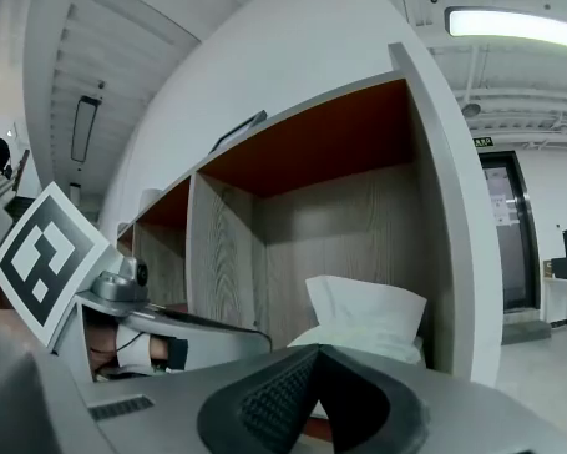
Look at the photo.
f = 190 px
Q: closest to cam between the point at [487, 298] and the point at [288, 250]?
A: point at [487, 298]
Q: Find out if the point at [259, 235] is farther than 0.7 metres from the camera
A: No.
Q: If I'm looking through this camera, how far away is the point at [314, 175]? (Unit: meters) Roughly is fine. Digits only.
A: 0.26
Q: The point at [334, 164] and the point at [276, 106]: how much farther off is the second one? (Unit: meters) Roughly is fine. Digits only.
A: 0.15
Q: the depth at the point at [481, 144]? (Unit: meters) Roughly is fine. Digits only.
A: 1.43
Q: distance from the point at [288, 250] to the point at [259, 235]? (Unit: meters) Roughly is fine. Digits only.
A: 0.06
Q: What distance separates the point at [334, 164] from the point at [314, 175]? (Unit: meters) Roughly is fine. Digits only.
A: 0.04
